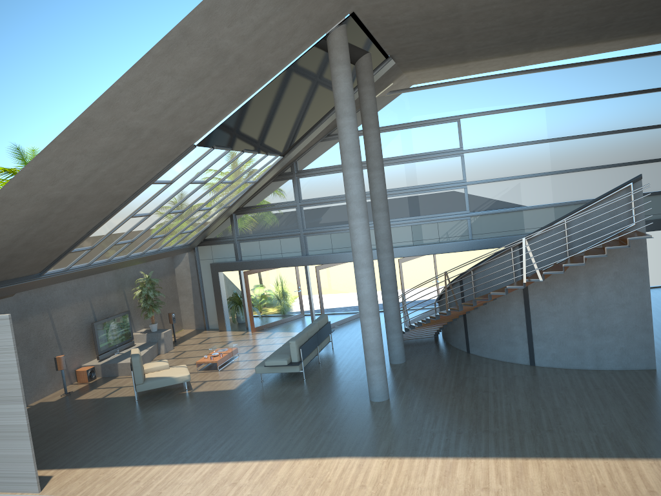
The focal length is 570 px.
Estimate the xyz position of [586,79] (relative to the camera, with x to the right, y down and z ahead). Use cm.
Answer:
(694, -456, 1551)

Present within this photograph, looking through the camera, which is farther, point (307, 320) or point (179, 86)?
point (307, 320)

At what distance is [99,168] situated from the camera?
9543 mm

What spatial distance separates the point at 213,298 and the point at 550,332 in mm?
11490

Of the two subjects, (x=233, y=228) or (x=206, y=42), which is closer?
(x=206, y=42)

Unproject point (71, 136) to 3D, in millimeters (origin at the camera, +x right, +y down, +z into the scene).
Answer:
(-3649, -1568, 8059)

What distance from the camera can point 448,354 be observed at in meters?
13.2

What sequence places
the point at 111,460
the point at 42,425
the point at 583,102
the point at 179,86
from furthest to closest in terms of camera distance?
the point at 583,102, the point at 42,425, the point at 111,460, the point at 179,86

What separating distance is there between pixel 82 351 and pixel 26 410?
688 centimetres

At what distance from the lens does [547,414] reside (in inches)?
364

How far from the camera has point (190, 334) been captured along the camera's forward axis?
1903cm

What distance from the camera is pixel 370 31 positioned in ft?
37.8

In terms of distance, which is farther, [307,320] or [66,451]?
[307,320]

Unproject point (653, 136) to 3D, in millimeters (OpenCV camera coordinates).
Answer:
(8723, -3006, 15456)

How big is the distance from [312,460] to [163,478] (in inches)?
89.3

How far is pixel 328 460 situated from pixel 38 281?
25.6 ft

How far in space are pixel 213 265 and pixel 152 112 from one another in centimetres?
1028

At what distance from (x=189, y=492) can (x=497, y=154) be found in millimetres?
11901

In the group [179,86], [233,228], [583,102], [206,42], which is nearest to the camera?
[206,42]

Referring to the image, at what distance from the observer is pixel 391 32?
11795mm

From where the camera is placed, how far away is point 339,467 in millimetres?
8324

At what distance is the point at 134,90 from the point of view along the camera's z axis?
26.2 feet

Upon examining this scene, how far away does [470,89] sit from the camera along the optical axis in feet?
52.1
